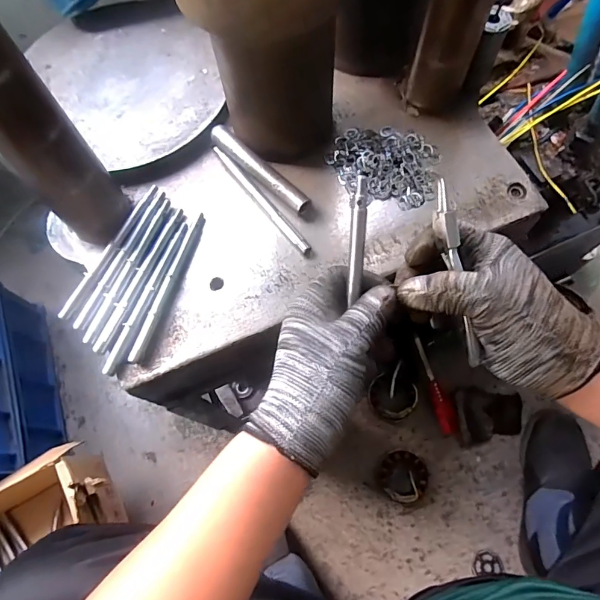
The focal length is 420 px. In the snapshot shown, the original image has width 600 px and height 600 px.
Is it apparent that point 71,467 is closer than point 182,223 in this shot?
No

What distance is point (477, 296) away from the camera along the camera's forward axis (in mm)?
270

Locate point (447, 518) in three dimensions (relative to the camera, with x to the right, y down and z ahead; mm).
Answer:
(253, 374, 717)

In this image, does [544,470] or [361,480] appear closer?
[544,470]

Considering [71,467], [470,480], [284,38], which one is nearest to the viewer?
[284,38]

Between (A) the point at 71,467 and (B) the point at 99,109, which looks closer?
(B) the point at 99,109

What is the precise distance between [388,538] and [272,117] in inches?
26.67

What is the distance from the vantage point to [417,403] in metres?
0.77

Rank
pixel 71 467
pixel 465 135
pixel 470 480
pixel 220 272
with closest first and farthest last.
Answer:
pixel 220 272 → pixel 465 135 → pixel 71 467 → pixel 470 480

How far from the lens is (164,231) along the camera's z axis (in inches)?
16.83

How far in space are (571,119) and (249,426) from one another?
609 millimetres

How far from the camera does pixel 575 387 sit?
0.902 feet

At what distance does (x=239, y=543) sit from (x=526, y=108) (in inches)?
23.04

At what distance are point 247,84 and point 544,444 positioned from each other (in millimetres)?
674

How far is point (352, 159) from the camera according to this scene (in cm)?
45.2

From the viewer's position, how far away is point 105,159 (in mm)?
445

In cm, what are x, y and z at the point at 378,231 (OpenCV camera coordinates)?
(7.9, -7.0, 42.7)

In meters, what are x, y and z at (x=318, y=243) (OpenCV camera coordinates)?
(0.019, -0.058, 0.424)

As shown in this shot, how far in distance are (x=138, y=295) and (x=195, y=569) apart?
0.24 meters

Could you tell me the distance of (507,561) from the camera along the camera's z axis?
27.13 inches

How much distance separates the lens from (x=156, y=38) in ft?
1.68

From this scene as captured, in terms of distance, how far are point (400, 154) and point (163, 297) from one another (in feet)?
0.93

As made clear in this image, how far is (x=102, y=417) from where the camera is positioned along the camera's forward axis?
0.80 meters
